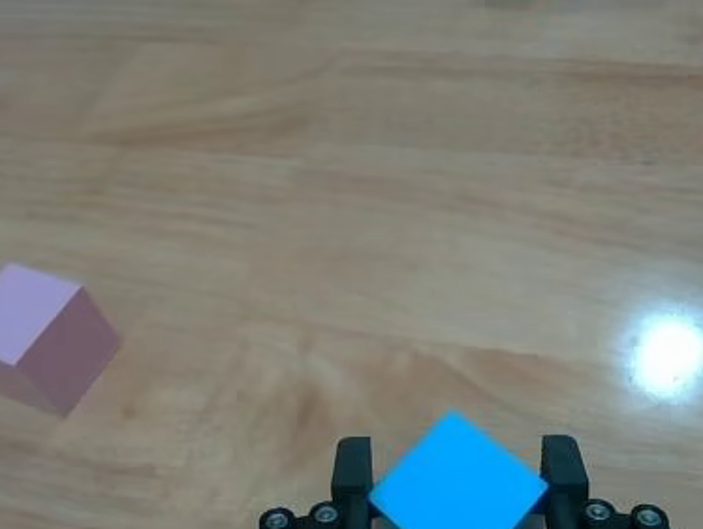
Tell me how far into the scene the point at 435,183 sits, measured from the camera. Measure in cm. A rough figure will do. 28 centimetres
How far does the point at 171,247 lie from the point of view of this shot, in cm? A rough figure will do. 28 centimetres
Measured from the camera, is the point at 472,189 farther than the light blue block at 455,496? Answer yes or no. Yes
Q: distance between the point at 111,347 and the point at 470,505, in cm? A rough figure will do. 14 centimetres
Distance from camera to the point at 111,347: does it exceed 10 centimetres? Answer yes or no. Yes
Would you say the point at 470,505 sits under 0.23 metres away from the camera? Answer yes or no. Yes
